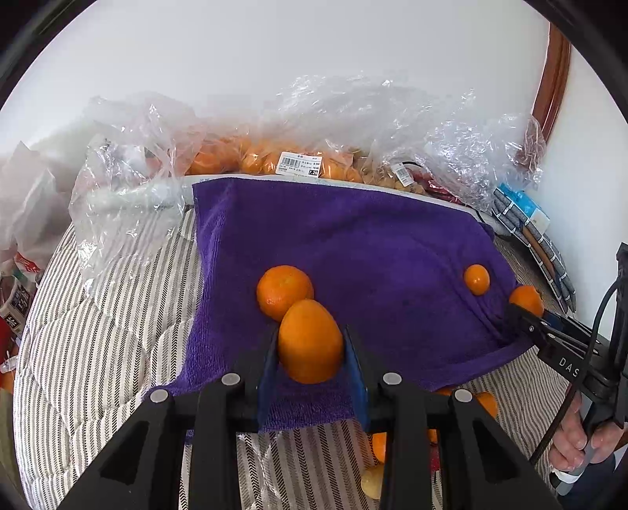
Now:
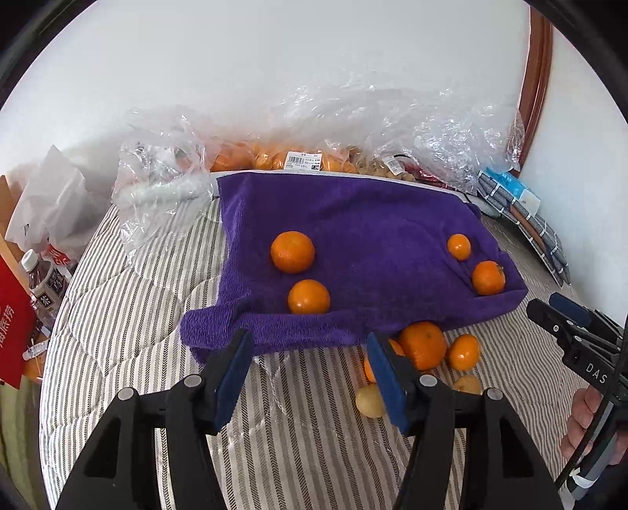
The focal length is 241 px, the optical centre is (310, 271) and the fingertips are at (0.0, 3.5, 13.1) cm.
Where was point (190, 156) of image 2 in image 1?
[160, 157]
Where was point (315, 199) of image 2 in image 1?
[312, 214]
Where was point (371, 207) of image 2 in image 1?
[378, 226]
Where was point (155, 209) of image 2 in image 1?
[119, 221]
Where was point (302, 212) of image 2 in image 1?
[296, 231]
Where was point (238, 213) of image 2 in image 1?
[216, 234]
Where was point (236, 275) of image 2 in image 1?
[212, 322]
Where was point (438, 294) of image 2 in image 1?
[453, 340]
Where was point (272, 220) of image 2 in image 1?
[259, 243]
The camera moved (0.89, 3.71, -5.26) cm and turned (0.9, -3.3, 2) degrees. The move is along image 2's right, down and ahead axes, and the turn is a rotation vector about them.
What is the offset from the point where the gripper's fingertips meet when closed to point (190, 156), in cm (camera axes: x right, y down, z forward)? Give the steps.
Match in image 1: (160, 157)
Lens distortion: too large to triangulate
Estimated depth ≈ 23.6 cm
Right of the camera ≈ -14.1 cm
Down from the camera ≈ -13.6 cm
From the fingertips = (right, down, depth) - fingertips = (-14.1, -13.6, 23.6) - (0.0, 3.5, 13.1) = (-14.1, -17.1, 10.5) cm
If I closed now, would that point be between the fingertips? no
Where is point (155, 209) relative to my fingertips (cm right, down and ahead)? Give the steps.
Match in image 1: (119, 221)
Lens distortion: too large to triangulate
Estimated depth ≈ 22.0 cm
Right of the camera ≈ -17.1 cm
Down from the camera ≈ -6.9 cm
From the fingertips = (right, down, depth) - fingertips = (-17.1, -6.9, 22.0) - (0.0, 3.5, 13.1) = (-17.1, -10.4, 8.9) cm
If I closed now, would that point be between the fingertips? no
